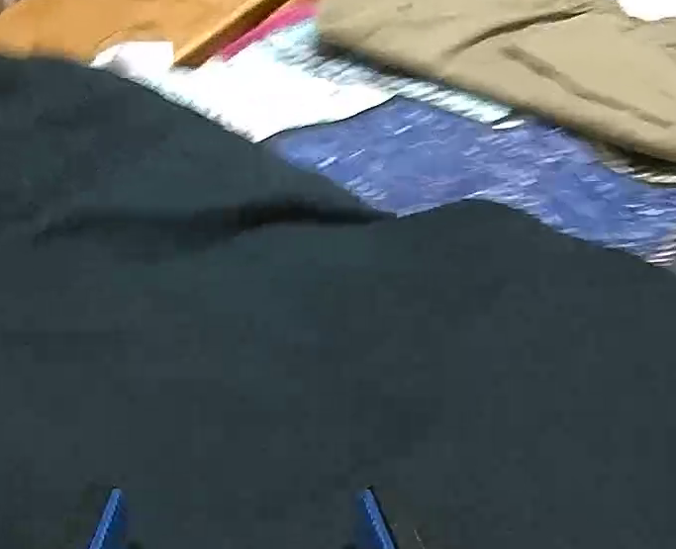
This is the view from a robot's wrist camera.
Q1. the depth at point column 236, row 13?
A1. About 56 centimeters

Q2. Say the depth of point column 253, row 362.
A2. About 16 centimeters

Q3. Distance of point column 175, row 299 from camera < 34 centimeters?
A3. Yep

Q4. From the camera's point of view, is the black pants @ column 254, row 313 or point column 302, row 106 farther away?
A4. Point column 302, row 106

